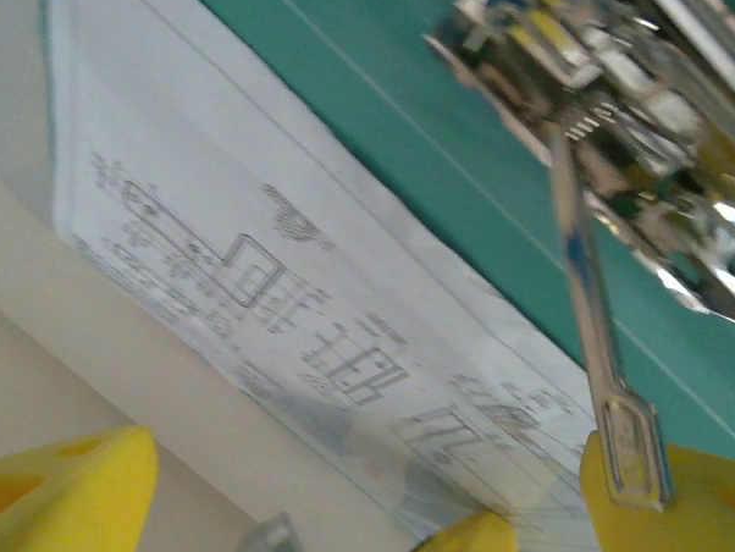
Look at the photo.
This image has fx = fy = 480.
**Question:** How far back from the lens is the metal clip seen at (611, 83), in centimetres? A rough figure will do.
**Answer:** 8 cm.

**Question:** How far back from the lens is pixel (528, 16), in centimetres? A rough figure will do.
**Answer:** 8 cm.

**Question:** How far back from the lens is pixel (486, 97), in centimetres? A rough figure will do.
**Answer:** 10 cm.

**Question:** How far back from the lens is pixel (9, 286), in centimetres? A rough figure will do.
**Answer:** 44 cm.

